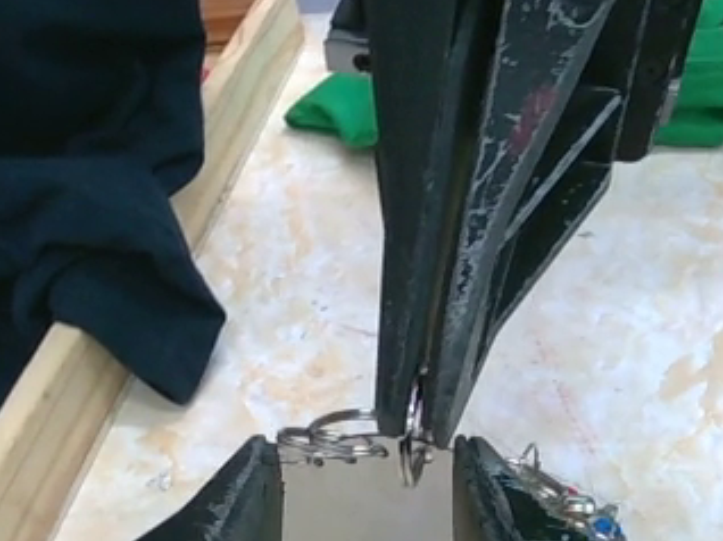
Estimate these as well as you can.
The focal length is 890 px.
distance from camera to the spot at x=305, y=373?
Estimated at 42.4 cm.
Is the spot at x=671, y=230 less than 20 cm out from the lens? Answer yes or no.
no
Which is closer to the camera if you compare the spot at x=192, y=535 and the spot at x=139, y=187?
The spot at x=192, y=535 is in front.
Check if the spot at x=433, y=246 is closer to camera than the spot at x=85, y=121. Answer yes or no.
yes
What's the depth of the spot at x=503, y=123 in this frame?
It's 14.4 cm away.
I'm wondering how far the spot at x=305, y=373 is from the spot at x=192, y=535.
32.6 cm or so.
